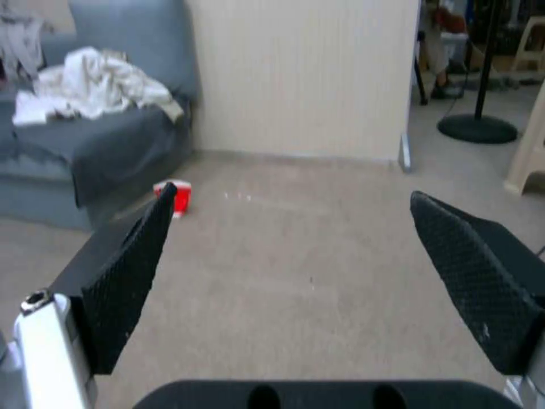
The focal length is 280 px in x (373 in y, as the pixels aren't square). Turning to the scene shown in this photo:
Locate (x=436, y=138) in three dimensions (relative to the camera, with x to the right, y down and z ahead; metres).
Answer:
(0.955, -0.298, 1.615)

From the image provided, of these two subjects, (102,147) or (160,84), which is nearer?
(102,147)

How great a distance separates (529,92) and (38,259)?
3.408 meters

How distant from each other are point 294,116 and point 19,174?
1192 mm

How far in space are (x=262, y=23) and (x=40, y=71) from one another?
1.329 meters

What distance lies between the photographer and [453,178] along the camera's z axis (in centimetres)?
122.2

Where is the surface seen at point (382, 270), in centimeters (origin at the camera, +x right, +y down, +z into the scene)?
(31.7, 14.0, 80.6)

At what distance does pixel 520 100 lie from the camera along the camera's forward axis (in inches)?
84.63

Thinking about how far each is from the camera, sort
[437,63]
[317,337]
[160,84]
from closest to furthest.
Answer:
1. [317,337]
2. [160,84]
3. [437,63]

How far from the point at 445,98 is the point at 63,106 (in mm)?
2661

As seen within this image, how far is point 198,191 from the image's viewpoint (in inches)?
50.82

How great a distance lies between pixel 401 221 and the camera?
3.247 feet

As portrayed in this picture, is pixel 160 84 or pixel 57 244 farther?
pixel 160 84

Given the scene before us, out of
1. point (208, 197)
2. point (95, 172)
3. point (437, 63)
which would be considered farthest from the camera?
point (437, 63)

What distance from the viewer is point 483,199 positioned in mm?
1073

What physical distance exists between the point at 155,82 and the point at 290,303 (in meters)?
1.107

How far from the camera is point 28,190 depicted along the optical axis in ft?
3.635

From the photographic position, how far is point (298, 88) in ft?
4.610

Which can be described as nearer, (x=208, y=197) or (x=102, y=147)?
(x=102, y=147)

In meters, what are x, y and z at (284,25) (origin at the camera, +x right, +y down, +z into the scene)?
(0.051, -0.650, 1.323)

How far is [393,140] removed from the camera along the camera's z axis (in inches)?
53.77

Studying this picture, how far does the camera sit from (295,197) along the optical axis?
1.182m

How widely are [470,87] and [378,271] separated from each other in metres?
2.531
